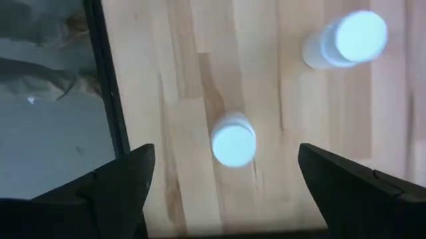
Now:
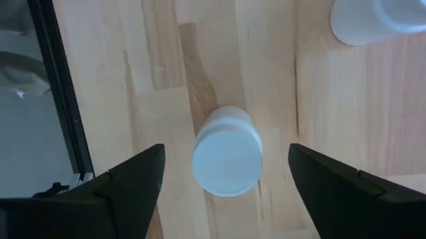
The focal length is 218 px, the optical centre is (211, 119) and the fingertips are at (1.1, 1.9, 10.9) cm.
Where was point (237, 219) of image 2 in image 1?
[238, 195]
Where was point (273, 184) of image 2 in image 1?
[265, 168]
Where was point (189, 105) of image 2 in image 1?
[204, 110]
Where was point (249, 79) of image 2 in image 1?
[247, 92]
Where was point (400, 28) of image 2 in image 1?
[336, 64]
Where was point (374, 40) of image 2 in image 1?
[329, 67]
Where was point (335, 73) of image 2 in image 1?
[307, 88]
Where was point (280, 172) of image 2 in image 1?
[270, 159]
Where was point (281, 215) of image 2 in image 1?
[271, 191]
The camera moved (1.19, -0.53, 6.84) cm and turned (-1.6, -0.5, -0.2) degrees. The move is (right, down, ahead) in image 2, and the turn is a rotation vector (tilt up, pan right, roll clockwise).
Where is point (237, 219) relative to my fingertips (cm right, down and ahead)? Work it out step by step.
Match in image 1: (238, 195)
Lens distortion: small
Corrected for the turn = (238, 195) rotated by (1.6, 0.5, 0.2) degrees = (239, 188)
Parallax in y = 188 - 219 = -31 px
Pixels from centre = 188 - 119 = 69 px
Depth = (focal length · move down - pixels from centre · move ahead) / parallax = (218 · (-0.53) - 69 · 6.84) / (-31) = (-115.54 - 471.96) / (-31) = -587.5 / (-31) = 19.0 cm
Right of the camera = (x - centre x) · depth / focal length = (237 - 211) · 19.0 / 218 = 2.3 cm
Down from the camera = (y - centre y) · depth / focal length = (219 - 119) · 19.0 / 218 = 8.7 cm
Offset = (right, down, depth) - fingertips = (2.3, 8.7, 19.0) - (1.1, 1.9, 10.9) = (1.2, 6.8, 8.1) cm
Would the fingertips close on that exact spot? no
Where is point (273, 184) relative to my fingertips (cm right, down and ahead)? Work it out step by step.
Match in image 1: (265, 168)
Lens distortion: small
Corrected for the turn = (265, 168) rotated by (1.6, 0.5, 0.2) degrees = (267, 162)
Parallax in y = 162 - 184 = -22 px
Pixels from centre = 162 - 119 = 43 px
Depth = (focal length · move down - pixels from centre · move ahead) / parallax = (218 · (-0.53) - 43 · 6.84) / (-22) = (-115.54 - 294.12) / (-22) = -409.66 / (-22) = 18.6 cm
Right of the camera = (x - centre x) · depth / focal length = (273 - 211) · 18.6 / 218 = 5.3 cm
Down from the camera = (y - centre y) · depth / focal length = (184 - 119) · 18.6 / 218 = 5.5 cm
Offset = (right, down, depth) - fingertips = (5.3, 5.5, 18.6) - (1.1, 1.9, 10.9) = (4.2, 3.6, 7.7) cm
Would the fingertips close on that exact spot? no
